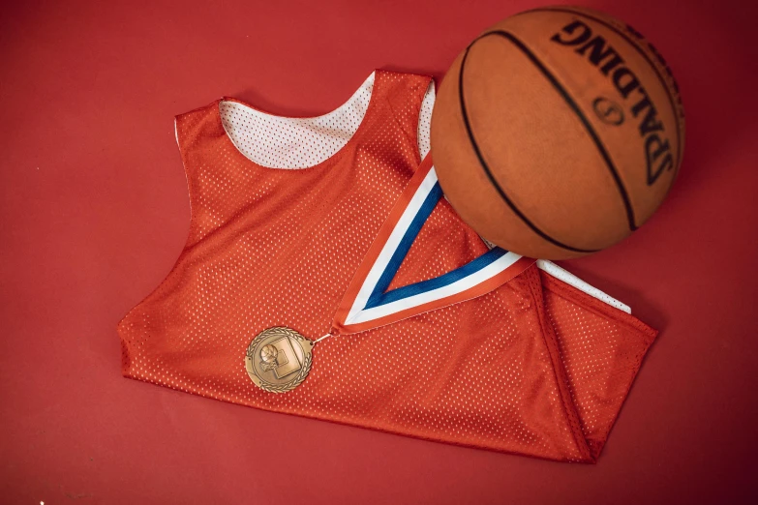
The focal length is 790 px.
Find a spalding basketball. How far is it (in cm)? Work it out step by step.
Location: (558, 133)
Opposite edges: (459, 212), (656, 51)
Size in pixels = sqrt((656 - 459)^2 + (212 - 51)^2) = 254 px
Actual size ≈ 21.5 cm
Depth = focal length * actual size / size in pixels = 790 * 21.5 / 254 = 66.9 cm
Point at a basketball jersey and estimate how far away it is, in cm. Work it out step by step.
Location: (316, 256)
Opposite edges: (192, 206), (618, 403)
Size in pixels = sqrt((618 - 192)^2 + (403 - 206)^2) = 469 px
Actual size ≈ 50.6 cm
Depth = focal length * actual size / size in pixels = 790 * 50.6 / 469 = 85.2 cm
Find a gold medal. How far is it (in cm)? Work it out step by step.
Location: (279, 359)
Opposite edges: (250, 377), (312, 341)
Size in pixels = sqrt((312 - 250)^2 + (377 - 341)^2) = 72 px
Actual size ≈ 7.7 cm
Depth = focal length * actual size / size in pixels = 790 * 7.7 / 72 = 84.5 cm
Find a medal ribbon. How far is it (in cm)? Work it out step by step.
Location: (392, 253)
Opposite edges: (317, 341), (499, 248)
Size in pixels = sqrt((499 - 317)^2 + (341 - 248)^2) = 204 px
Actual size ≈ 21.8 cm
Depth = focal length * actual size / size in pixels = 790 * 21.8 / 204 = 84.4 cm
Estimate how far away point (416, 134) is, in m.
0.861
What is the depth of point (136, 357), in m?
0.830
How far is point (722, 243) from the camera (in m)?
0.885
